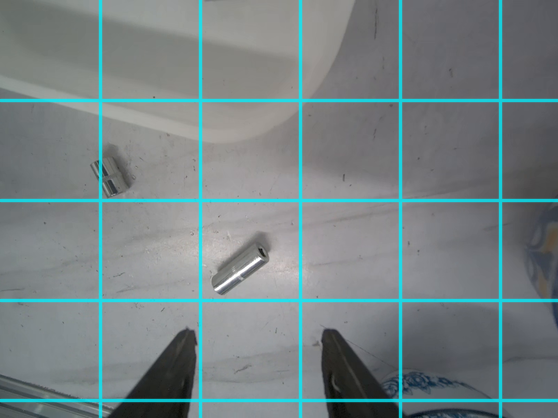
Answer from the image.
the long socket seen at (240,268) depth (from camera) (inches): 7.1
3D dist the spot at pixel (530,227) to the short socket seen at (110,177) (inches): 11.5
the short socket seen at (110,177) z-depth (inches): 6.4
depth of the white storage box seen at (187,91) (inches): 6.1
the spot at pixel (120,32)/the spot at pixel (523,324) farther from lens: spot at pixel (523,324)
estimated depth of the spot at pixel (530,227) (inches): 6.7
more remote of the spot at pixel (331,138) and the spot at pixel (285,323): spot at pixel (285,323)
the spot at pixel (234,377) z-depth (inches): 8.7
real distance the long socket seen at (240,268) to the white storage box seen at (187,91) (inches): 4.9
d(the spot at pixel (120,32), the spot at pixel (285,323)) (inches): 9.3
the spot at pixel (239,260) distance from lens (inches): 7.2
